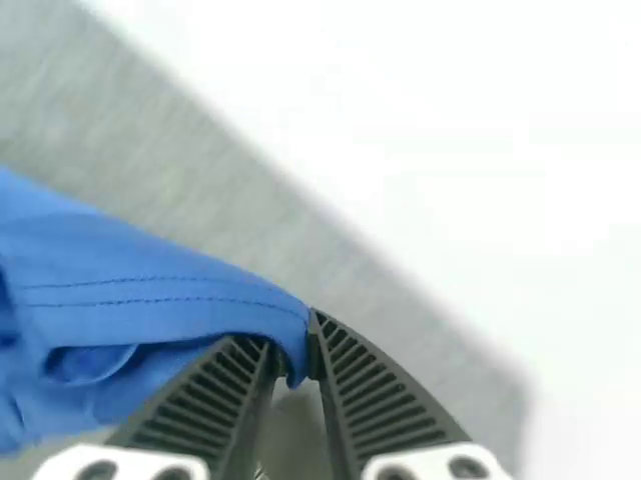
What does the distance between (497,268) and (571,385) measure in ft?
0.665

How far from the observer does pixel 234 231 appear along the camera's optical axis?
45.4cm

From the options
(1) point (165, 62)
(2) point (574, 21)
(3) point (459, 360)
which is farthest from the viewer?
(3) point (459, 360)

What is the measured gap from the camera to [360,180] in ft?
1.781

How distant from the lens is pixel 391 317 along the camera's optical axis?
1.789ft

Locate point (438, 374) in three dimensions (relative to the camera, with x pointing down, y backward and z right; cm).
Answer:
(16.5, -55.8, 13.3)

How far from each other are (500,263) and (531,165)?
132 mm

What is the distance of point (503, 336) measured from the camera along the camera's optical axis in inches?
24.13

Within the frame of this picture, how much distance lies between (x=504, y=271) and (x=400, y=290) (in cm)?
13.4

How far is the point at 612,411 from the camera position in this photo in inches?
23.54

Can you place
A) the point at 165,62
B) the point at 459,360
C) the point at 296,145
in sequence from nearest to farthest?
1. the point at 165,62
2. the point at 296,145
3. the point at 459,360

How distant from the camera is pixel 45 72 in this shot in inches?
15.48

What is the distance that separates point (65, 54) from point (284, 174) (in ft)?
0.779

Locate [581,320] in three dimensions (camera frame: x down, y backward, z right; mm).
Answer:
(101, -576, 319)

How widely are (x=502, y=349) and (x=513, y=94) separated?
1.120 feet

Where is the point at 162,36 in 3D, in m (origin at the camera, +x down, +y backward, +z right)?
(-0.217, -0.480, -0.177)

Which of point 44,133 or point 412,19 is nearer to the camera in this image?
point 44,133

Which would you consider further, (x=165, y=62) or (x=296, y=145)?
(x=296, y=145)

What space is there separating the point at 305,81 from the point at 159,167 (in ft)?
0.622

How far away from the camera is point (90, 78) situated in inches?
16.46

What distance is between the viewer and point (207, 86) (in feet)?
1.637

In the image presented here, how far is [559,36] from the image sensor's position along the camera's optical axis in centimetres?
43.4

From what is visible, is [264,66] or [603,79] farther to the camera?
[264,66]
